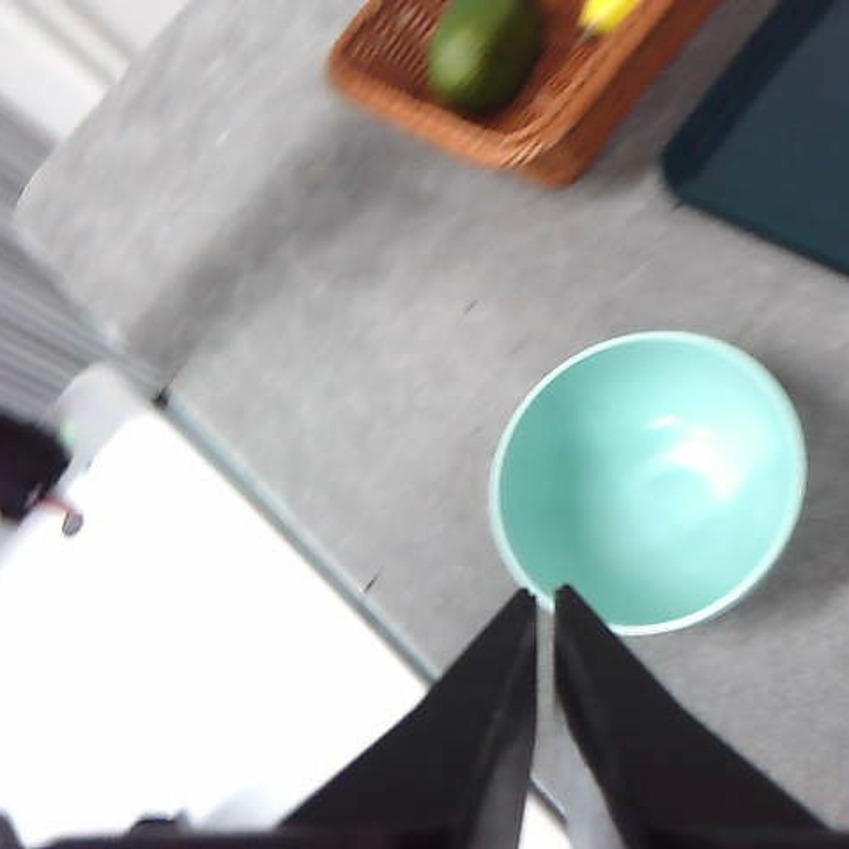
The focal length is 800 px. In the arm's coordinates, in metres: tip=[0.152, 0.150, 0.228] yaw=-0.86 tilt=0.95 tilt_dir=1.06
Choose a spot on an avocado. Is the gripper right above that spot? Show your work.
Avocado: at (485, 43)
Where the gripper would land: (786, 758)
Offset right in the image: about -0.104 m
Offset up in the image: about 0.372 m
Image right, in the arm's axes = (cos(yaw), sin(yaw)) = (cos(-0.86), sin(-0.86)) = (0.652, -0.758)
Image up, in the arm's axes = (-sin(yaw), cos(yaw)) = (0.758, 0.652)
Move = offset right * image right + offset up * image up = -0.104 * (0.652, -0.758) + 0.372 * (0.758, 0.652) = (0.214, 0.321) m
Target = tip + move = (0.152, 0.150) + (0.214, 0.321) = (0.366, 0.471) m
Distance to move = sqrt(0.214^2 + 0.321^2) = 0.386 m
Lined up (within 0.02 m)? 0.386 >= 0.02, so no
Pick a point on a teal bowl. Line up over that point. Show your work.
Teal bowl: at (651, 460)
Where the gripper would land: (786, 758)
Offset right in the image: about -0.039 m
Offset up in the image: about 0.122 m
Image right, in the arm's axes = (cos(yaw), sin(yaw)) = (cos(-0.86), sin(-0.86)) = (0.652, -0.758)
Image up, in the arm's axes = (-sin(yaw), cos(yaw)) = (0.758, 0.652)
Move = offset right * image right + offset up * image up = -0.039 * (0.652, -0.758) + 0.122 * (0.758, 0.652) = (0.067, 0.109) m
Target = tip + move = (0.152, 0.150) + (0.067, 0.109) = (0.219, 0.259) m
Distance to move = sqrt(0.067^2 + 0.109^2) = 0.128 m
Lined up before the move (within 0.02 m)? 0.128 >= 0.02, so no
